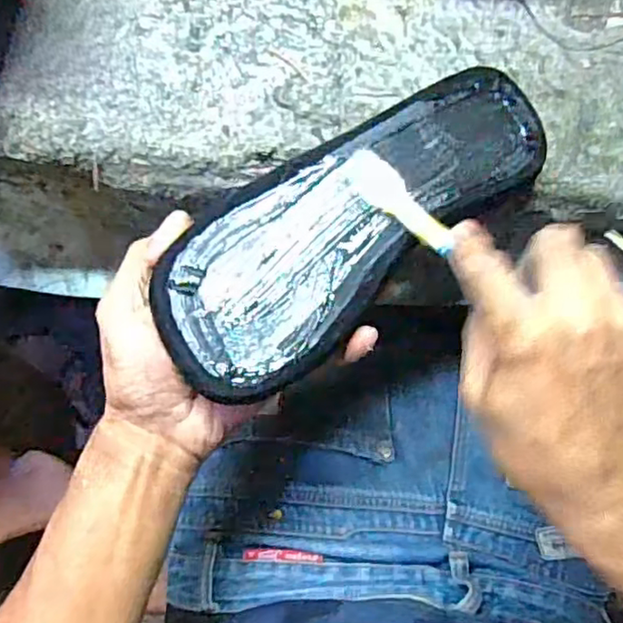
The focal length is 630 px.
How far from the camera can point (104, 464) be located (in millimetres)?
350

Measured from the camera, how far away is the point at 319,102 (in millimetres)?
419

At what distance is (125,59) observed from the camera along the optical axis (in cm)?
42.7

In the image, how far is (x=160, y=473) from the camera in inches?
13.92

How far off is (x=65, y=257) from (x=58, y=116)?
0.452ft

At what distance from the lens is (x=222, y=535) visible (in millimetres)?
494

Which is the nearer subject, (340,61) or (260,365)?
(260,365)

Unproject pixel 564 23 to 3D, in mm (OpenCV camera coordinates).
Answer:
(170, -188, 426)

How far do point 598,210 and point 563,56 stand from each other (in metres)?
0.10

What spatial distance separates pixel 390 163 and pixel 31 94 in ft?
0.74

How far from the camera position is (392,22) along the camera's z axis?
1.400ft

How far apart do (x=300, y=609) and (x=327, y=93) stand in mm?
348

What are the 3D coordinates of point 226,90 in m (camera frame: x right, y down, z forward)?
(-0.049, -0.134, 0.422)

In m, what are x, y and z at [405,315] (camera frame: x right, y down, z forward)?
(0.087, 0.005, 0.560)

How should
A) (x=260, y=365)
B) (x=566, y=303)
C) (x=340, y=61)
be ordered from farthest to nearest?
(x=340, y=61)
(x=260, y=365)
(x=566, y=303)

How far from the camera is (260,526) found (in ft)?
1.60

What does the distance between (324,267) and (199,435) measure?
0.379ft

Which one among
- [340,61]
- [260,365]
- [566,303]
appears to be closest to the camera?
[566,303]

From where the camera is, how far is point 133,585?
1.151 ft

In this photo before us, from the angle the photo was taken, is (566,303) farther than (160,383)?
No

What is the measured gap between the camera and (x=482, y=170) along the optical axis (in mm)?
364

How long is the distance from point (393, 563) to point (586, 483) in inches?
10.67

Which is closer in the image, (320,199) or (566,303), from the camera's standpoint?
(566,303)
